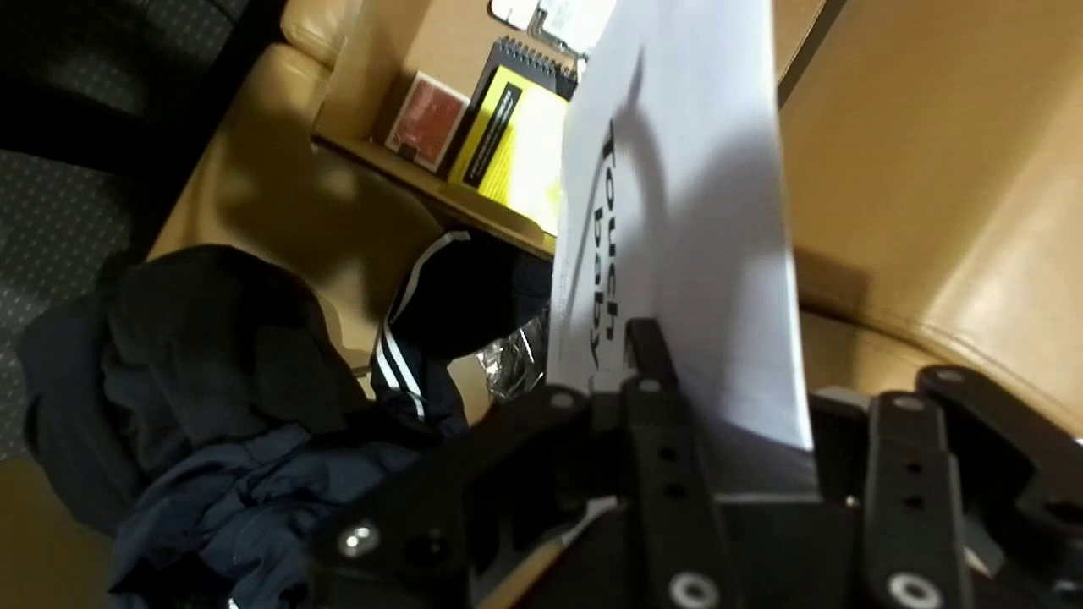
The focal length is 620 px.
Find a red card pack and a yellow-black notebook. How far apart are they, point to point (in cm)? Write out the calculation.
Red card pack: at (426, 122), depth ≈ 71.1 cm
Yellow-black notebook: at (521, 135), depth ≈ 70.0 cm
Difference in the image plane ≈ 11.1 cm
Depth difference = 71.1 - 70.0 = 1.1 cm
Distance = √(difference in the image plane² + depth difference²) = √(11.1² + 1.1²) = 11.2 cm
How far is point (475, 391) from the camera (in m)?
0.693
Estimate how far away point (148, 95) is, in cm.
117.1
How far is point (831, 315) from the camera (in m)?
0.425
